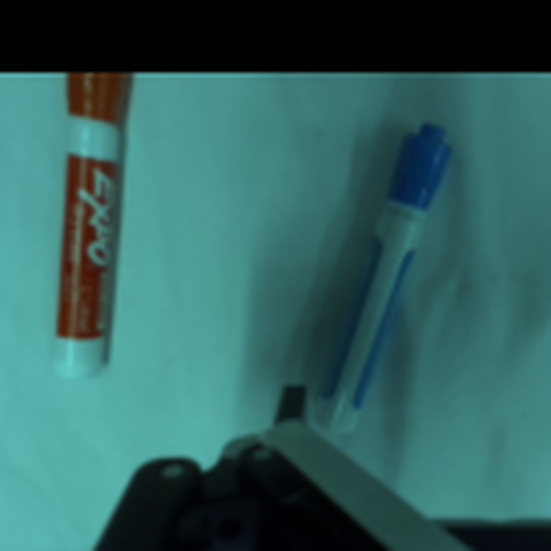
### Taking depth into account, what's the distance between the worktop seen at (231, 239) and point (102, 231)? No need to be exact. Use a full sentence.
The 3D distance between the worktop seen at (231, 239) and point (102, 231) comes to 4 cm.

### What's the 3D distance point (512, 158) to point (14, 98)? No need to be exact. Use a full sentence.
As the crow flies, point (512, 158) to point (14, 98) is 18 cm.

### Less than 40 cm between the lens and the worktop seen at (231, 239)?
yep

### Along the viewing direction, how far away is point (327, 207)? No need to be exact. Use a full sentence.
Relative to the camera, point (327, 207) sits at a depth of 19 cm.

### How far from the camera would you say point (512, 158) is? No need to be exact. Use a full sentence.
Point (512, 158) lies at roughly 18 cm from the camera.

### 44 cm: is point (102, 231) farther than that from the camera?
nope

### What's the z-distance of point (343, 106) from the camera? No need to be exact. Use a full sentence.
Point (343, 106) appears at a camera distance of 18 cm.

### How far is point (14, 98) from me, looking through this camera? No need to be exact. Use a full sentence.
In this image, the depth of point (14, 98) is roughly 19 cm.

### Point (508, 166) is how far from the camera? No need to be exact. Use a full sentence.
Seen from the camera, point (508, 166) lies at a depth of 18 cm.

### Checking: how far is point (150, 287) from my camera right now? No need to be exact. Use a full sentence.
The estimated depth of point (150, 287) from the camera is 20 cm.

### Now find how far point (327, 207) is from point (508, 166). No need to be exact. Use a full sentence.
The actual distance between point (508, 166) and point (327, 207) is close to 7 cm.

